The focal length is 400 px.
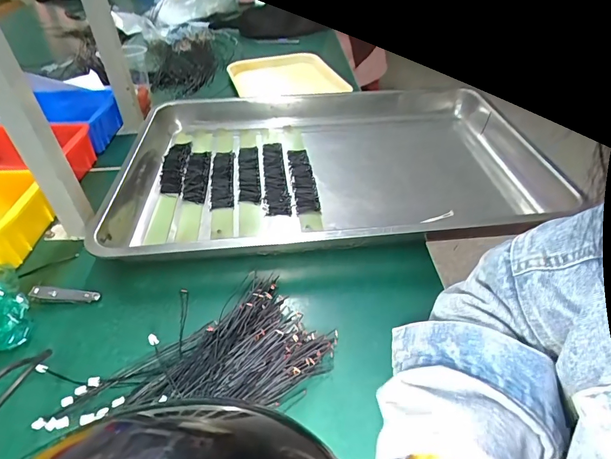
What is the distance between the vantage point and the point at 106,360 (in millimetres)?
389

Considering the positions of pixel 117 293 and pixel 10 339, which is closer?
pixel 10 339

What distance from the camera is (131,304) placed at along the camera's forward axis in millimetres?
444

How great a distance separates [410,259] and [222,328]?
0.765 feet

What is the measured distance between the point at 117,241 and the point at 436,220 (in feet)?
1.320

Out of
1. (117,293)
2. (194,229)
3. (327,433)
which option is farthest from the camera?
(194,229)

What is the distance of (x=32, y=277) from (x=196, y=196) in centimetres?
22.2

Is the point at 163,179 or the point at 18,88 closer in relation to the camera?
the point at 18,88

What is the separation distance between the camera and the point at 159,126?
0.695 metres

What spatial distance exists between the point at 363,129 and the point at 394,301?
376mm

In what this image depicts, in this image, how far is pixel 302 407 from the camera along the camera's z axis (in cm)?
34.3

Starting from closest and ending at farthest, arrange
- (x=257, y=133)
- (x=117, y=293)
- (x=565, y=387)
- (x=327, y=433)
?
(x=565, y=387) < (x=327, y=433) < (x=117, y=293) < (x=257, y=133)

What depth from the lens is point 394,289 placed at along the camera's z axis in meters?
0.457

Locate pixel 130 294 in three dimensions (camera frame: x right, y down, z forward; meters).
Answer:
(-0.201, 0.074, 0.455)

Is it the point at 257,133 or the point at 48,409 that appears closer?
the point at 48,409

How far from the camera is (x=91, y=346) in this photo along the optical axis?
0.401 metres

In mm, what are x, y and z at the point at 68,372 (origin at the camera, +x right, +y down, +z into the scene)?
(-227, 137, 381)

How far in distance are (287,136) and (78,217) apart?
1.205 feet

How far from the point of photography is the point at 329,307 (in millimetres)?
434

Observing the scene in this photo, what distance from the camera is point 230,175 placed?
0.594 m

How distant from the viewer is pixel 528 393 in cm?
27.1

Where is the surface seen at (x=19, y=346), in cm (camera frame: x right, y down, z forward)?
(-28.8, 11.7, 39.9)

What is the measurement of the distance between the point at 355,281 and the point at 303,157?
9.51 inches
